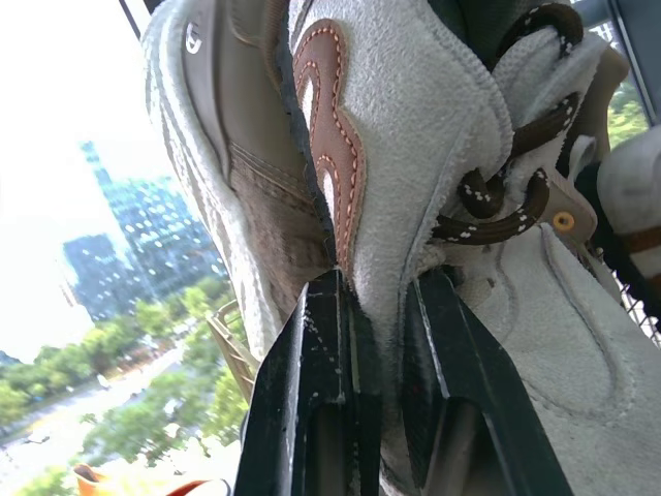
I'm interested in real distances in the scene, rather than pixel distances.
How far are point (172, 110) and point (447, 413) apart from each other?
134 mm

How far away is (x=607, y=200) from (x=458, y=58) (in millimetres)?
157

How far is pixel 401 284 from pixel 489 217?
0.025m

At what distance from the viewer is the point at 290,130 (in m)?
0.123

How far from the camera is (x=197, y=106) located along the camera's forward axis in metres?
0.135

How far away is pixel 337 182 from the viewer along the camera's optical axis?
0.265 feet

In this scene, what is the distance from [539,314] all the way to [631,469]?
33 millimetres

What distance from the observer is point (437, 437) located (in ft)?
0.204

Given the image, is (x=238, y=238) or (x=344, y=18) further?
(x=238, y=238)

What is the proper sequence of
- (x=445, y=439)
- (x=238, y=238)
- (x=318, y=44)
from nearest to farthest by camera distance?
(x=445, y=439)
(x=318, y=44)
(x=238, y=238)

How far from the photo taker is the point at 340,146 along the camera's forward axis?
80mm

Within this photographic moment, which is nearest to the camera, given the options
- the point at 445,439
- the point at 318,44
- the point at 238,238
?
the point at 445,439

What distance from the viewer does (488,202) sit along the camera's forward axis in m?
0.078

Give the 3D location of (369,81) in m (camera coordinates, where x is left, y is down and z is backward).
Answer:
(-0.006, -0.031, -0.075)

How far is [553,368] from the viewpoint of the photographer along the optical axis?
0.283 feet

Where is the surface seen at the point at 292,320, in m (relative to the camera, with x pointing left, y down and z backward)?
(0.008, 0.014, -0.073)

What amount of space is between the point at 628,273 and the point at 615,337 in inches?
4.86

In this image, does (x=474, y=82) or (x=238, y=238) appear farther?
(x=238, y=238)

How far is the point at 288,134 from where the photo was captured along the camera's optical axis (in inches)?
4.85

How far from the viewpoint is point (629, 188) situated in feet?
0.577

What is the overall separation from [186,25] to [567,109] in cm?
12.1

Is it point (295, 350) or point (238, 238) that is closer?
point (295, 350)

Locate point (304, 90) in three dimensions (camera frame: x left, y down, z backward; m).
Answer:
(0.007, -0.037, -0.096)
